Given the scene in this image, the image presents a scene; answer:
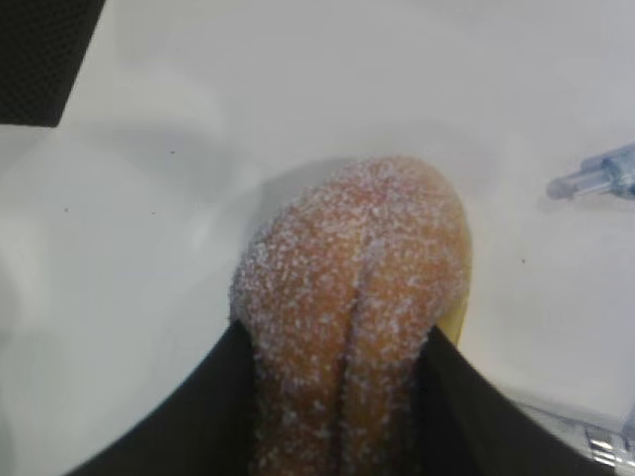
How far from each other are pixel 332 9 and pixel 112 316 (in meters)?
0.127

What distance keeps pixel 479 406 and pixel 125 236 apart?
139 millimetres

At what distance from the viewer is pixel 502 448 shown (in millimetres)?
73

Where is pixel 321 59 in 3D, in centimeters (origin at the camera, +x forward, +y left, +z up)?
(16.1, -0.1, 5.4)

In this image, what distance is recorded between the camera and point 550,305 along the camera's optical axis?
0.159 meters

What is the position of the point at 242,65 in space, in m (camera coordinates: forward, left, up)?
(0.167, 0.024, 0.054)

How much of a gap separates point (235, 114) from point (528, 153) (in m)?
0.090

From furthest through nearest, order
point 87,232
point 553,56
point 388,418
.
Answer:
point 87,232, point 553,56, point 388,418

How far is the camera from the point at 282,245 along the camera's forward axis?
0.345ft

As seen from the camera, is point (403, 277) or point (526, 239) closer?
point (403, 277)

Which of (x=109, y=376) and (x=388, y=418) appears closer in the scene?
(x=388, y=418)

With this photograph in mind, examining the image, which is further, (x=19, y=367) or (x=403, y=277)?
(x=19, y=367)

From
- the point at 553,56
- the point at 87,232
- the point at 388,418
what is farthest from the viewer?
the point at 87,232

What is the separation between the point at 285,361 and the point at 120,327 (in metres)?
0.114

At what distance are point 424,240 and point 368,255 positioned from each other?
1.3cm

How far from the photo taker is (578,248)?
0.155m

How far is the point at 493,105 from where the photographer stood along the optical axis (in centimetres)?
15.3

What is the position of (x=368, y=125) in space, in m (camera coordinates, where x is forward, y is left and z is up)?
(0.162, -0.016, 0.034)

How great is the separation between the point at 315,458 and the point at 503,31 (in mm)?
123

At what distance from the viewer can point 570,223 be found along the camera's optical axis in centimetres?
15.4

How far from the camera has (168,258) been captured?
183 mm

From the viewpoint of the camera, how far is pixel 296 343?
0.317 ft

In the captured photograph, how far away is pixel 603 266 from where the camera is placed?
0.506 feet
